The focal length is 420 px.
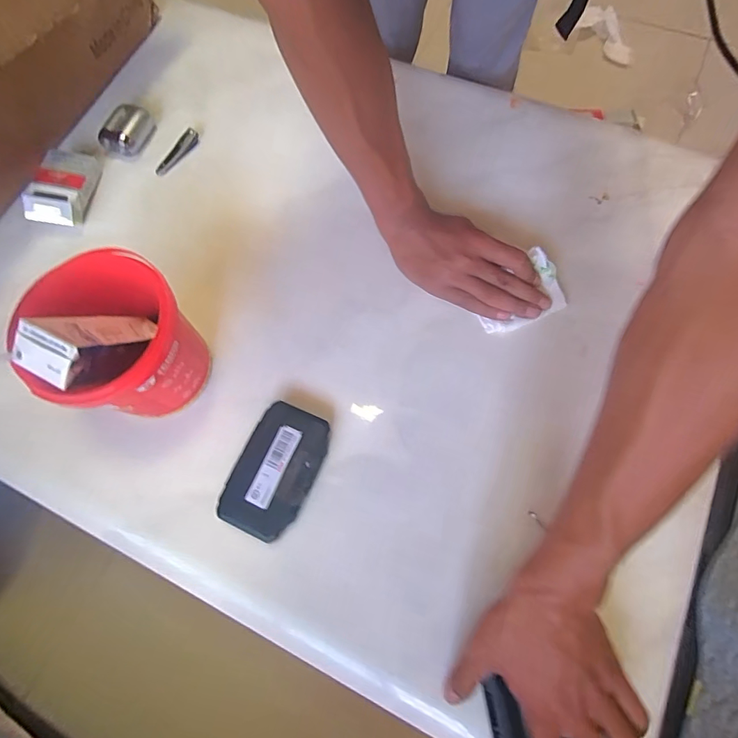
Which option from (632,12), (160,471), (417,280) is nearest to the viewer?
(160,471)

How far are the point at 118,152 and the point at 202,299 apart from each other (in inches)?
9.48

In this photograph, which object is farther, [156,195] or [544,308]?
[156,195]

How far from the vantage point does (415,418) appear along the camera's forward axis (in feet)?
1.447

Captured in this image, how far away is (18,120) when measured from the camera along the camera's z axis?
53.4 cm

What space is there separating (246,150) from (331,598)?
1.767 feet

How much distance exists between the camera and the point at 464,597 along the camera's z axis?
37.6 centimetres

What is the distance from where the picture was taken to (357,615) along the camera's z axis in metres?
0.377

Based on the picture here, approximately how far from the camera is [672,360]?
222 millimetres

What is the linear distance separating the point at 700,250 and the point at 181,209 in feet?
1.763

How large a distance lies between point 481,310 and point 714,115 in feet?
3.622

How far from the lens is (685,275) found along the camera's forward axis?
0.715 feet

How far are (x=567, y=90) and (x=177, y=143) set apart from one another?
1229 millimetres

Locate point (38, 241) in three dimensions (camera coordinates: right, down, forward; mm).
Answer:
(-412, -159, 525)

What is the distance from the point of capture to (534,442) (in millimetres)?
422

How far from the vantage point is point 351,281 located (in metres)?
0.481

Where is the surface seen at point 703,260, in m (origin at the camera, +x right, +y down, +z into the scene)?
(0.168, -0.054, 0.211)

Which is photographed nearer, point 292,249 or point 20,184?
point 292,249

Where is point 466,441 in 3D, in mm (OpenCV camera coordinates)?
(100, 75, 431)

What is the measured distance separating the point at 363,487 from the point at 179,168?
0.466 metres

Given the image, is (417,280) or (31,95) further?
(31,95)

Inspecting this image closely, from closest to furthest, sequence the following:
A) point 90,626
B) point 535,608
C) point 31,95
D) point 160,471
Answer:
point 535,608, point 160,471, point 31,95, point 90,626

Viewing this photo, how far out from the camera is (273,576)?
0.385m
